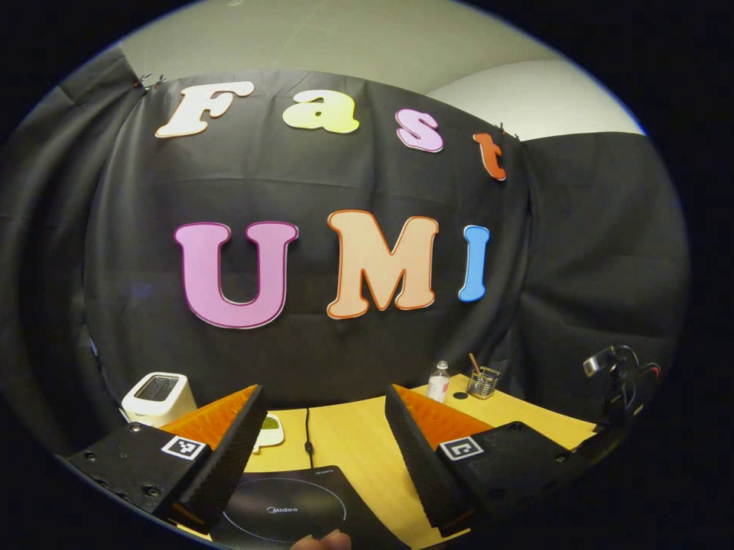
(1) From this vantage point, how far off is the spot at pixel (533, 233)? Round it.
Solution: Around 87 centimetres.
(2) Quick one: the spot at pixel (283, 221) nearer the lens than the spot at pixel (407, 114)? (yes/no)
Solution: Yes.
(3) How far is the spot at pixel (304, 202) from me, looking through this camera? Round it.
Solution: Around 55 centimetres.
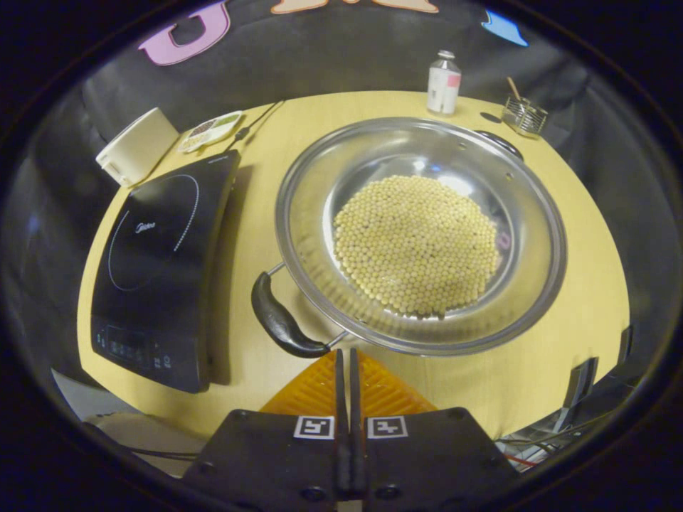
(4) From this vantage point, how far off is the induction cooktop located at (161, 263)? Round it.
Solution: Around 21 centimetres.
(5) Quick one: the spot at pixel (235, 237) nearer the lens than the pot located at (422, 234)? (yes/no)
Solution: No.
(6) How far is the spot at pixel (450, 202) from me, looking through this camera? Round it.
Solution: Around 25 centimetres.
